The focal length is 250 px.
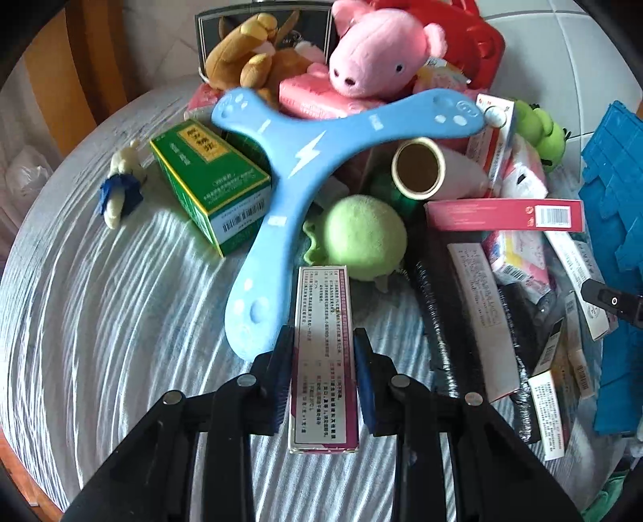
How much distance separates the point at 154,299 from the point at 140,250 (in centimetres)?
5.1

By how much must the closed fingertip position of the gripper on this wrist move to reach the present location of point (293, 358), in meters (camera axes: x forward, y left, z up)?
(-0.026, 0.012, -0.003)

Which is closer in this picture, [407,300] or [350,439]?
[350,439]

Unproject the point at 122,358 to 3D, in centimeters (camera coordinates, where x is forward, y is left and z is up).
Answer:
(12.9, 14.4, -6.3)

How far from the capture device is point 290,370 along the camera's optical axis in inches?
3.87

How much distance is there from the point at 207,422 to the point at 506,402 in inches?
8.55

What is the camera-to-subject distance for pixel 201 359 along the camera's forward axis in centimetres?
14.0

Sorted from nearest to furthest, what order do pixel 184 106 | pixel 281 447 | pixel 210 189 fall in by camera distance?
pixel 281 447 → pixel 210 189 → pixel 184 106

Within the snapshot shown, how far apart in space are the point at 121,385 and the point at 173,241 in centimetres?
12.3

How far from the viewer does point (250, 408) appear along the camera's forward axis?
70 mm

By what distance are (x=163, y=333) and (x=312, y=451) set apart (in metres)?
0.13

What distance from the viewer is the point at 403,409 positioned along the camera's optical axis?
2.61 inches

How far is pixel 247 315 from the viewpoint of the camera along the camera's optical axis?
0.15 meters

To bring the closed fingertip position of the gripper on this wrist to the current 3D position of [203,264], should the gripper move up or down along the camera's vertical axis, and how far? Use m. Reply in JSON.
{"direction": "up", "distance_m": 0.041}

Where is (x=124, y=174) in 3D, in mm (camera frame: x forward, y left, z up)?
(178, 200, 100)

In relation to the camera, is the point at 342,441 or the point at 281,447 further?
the point at 281,447

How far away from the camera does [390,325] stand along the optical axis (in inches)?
6.51

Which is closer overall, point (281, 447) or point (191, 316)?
point (281, 447)

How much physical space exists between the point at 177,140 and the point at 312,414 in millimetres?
236

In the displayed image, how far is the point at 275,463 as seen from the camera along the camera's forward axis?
11.6cm

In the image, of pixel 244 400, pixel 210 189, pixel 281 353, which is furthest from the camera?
pixel 210 189

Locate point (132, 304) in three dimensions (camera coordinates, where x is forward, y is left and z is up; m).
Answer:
(0.148, 0.144, -0.025)

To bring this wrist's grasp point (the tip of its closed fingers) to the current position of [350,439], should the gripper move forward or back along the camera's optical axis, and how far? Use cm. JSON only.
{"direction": "back", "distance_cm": 5.2}

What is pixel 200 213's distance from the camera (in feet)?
0.48

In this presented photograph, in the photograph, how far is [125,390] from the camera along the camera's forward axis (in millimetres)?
119

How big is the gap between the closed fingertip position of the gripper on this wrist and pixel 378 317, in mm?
55
